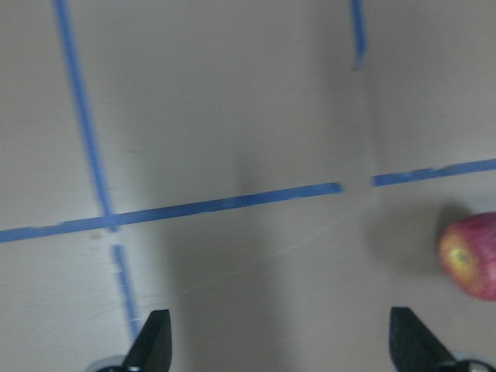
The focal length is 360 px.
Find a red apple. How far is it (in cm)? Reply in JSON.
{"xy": [467, 243], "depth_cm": 29.2}
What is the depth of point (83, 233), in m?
0.310
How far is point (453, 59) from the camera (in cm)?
32.2
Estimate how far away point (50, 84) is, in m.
0.295
